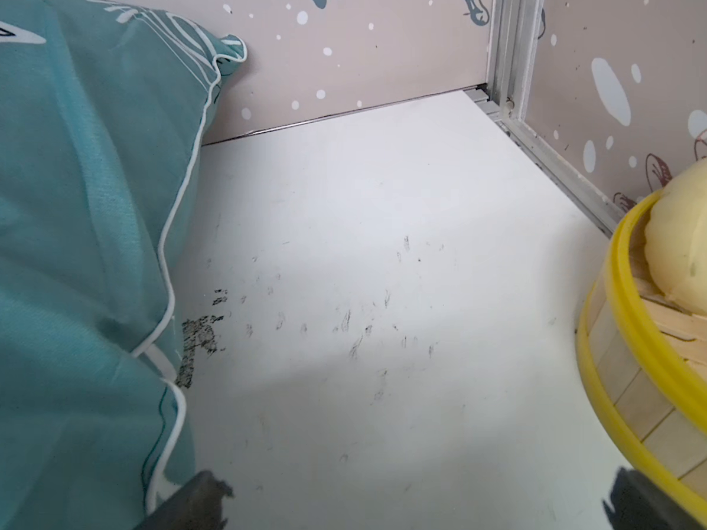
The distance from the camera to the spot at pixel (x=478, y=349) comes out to 23 cm.
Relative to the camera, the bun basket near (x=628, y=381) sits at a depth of 16 cm.
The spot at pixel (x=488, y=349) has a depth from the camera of 22 cm.
